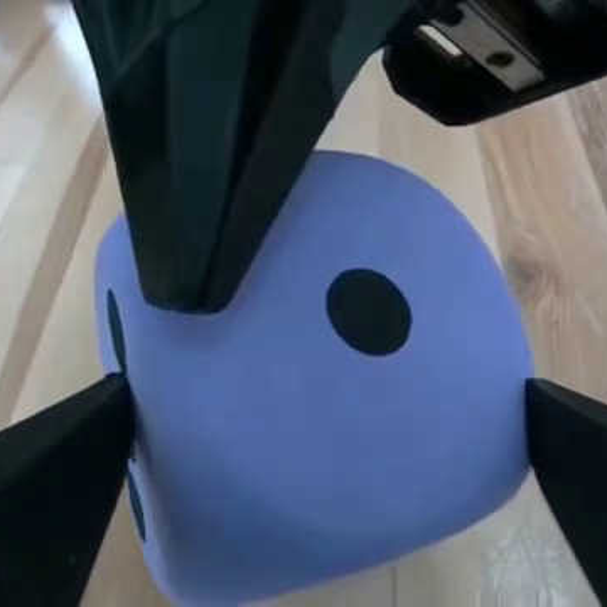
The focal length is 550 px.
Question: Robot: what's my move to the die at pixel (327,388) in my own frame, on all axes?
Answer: Left: 0.2 centimeters, up: 0.9 centimeters, back: 1.3 centimeters.

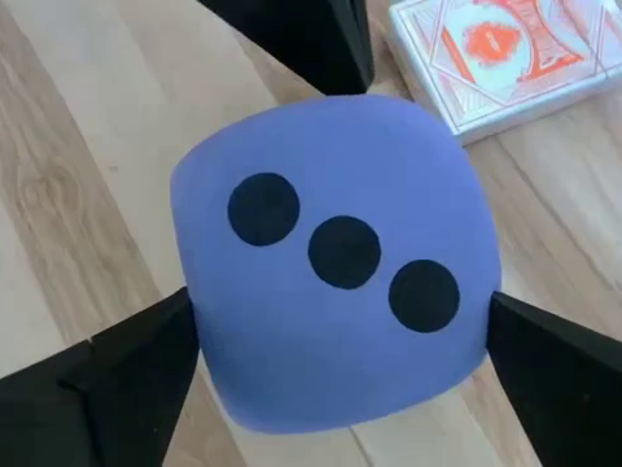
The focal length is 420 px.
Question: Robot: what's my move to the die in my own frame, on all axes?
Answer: Left: 0.3 centimeters, up: 1.6 centimeters, back: 0.7 centimeters.

